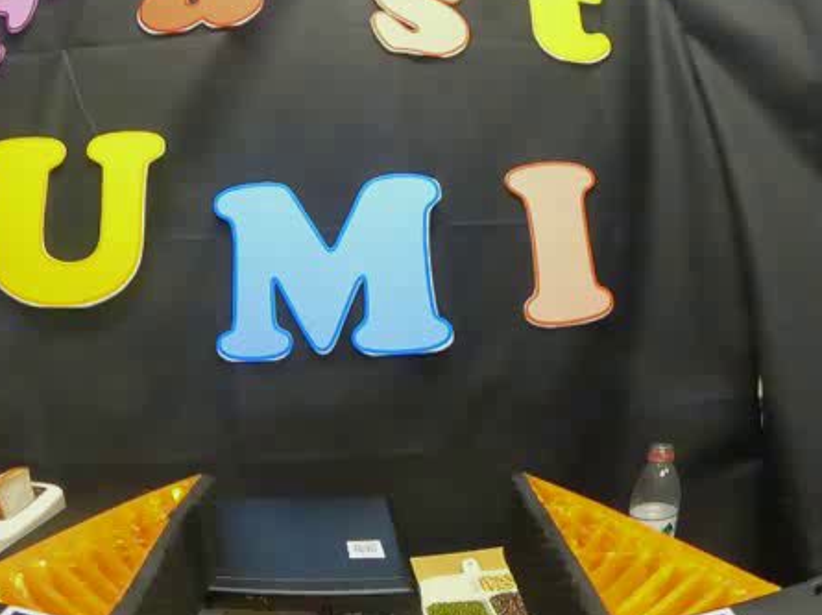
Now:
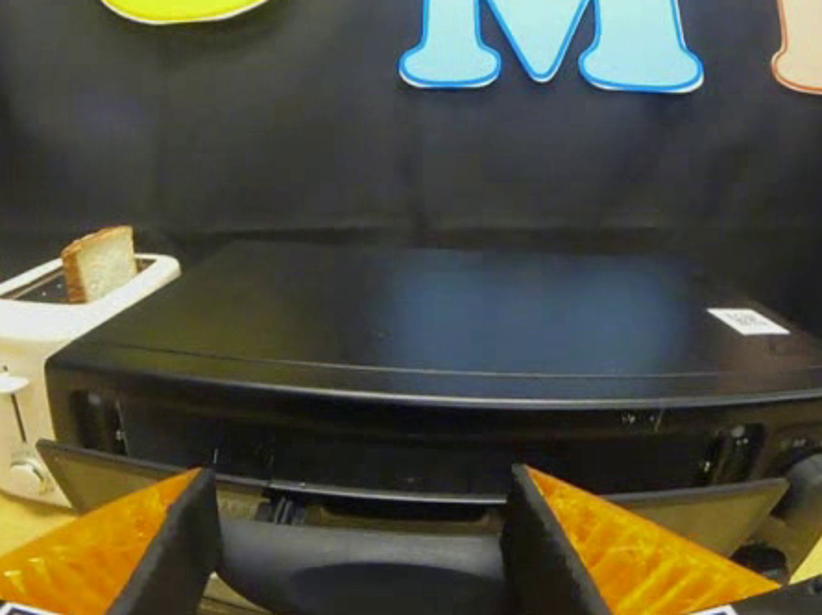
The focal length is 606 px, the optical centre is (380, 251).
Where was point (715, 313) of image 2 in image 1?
[350, 544]
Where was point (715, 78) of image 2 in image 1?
[466, 334]
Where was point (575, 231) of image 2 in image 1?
[358, 460]
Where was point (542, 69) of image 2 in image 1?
[323, 344]
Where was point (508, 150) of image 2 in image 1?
[303, 404]
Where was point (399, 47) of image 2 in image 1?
[216, 330]
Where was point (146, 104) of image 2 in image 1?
[34, 368]
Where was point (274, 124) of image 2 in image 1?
[127, 388]
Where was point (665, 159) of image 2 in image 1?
[430, 400]
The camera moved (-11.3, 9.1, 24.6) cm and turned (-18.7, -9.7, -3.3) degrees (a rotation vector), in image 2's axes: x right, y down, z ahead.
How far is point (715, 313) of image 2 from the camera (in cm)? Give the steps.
In image 1: (350, 544)
Lens distortion: too large to triangulate
Estimated depth ≈ 25.7 cm
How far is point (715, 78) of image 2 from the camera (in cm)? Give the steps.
In image 1: (466, 334)
Lens distortion: too large to triangulate
Estimated depth ≈ 61.6 cm
